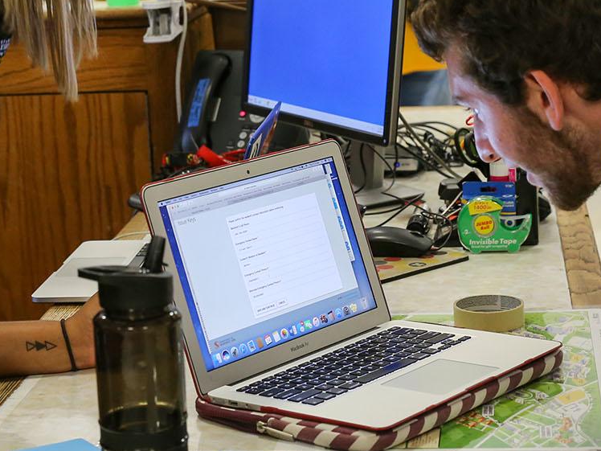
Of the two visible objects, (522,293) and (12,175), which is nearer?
(522,293)

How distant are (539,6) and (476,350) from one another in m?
0.42

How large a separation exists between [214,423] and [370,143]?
35.6 inches

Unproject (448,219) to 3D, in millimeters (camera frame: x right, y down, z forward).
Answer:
(241, -9, 2164)

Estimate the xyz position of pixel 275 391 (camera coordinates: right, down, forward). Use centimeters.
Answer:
(-3, 18, 148)

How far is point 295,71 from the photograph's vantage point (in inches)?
96.5

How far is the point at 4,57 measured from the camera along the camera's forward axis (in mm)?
2825

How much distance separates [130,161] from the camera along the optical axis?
291 cm

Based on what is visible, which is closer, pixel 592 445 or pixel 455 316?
pixel 592 445

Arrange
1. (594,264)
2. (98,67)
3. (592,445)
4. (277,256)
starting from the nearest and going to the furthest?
(592,445)
(277,256)
(594,264)
(98,67)

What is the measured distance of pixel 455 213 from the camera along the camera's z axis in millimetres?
2204

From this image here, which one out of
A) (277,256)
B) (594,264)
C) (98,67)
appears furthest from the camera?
(98,67)

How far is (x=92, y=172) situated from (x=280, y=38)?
0.65m

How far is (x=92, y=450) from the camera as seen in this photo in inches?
53.9

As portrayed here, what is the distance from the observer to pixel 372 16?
7.35ft

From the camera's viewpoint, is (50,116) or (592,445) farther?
(50,116)

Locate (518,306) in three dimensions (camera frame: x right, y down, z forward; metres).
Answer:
(0.27, 0.10, 1.66)

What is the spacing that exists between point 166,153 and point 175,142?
0.04 m

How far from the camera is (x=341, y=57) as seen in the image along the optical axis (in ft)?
7.58

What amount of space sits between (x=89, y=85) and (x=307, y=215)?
4.40ft

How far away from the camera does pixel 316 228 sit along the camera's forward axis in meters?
1.67

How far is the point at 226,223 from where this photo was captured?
1.58m

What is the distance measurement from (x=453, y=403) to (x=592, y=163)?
0.30 metres
